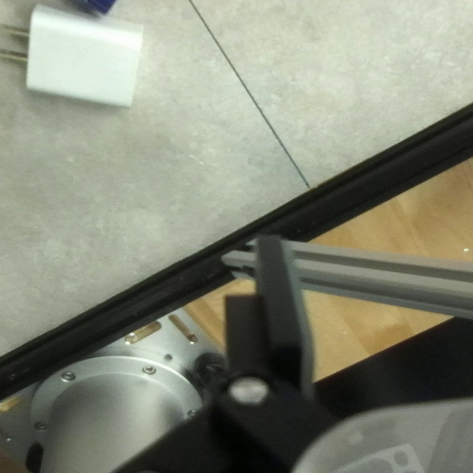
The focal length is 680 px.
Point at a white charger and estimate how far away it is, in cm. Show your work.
Location: (84, 48)
Edges: (62, 94), (76, 14)
Apparent size = √((76 - 62)² + (94 - 14)²) = 81 px
Real size ≈ 3.9 cm
Depth = focal length · real size / apparent size = 680 · 3.9 / 81 = 32.7 cm
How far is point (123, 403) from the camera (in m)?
0.447
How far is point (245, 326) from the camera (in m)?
0.128
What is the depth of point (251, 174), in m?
0.397
